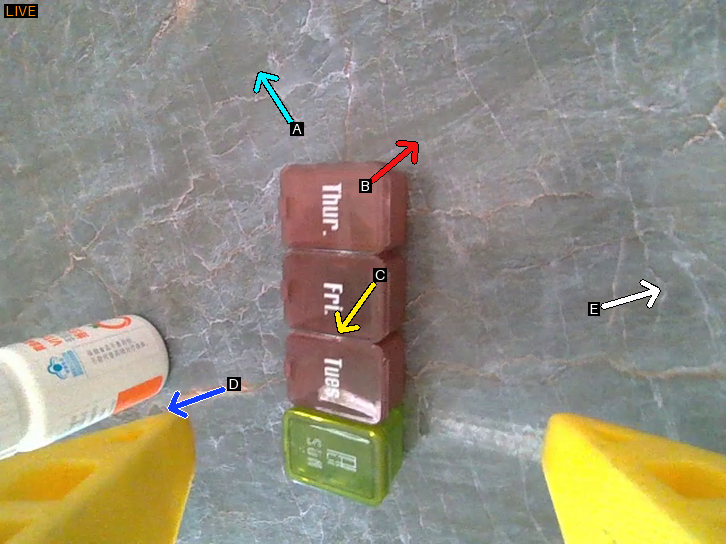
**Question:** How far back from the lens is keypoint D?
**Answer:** ~228 millimetres

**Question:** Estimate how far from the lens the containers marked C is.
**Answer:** ~148 millimetres

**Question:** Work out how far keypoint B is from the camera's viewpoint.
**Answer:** ~149 millimetres

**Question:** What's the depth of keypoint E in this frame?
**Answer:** ~124 millimetres

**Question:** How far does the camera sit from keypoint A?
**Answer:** ~173 millimetres

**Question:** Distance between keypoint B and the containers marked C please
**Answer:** ~67 millimetres

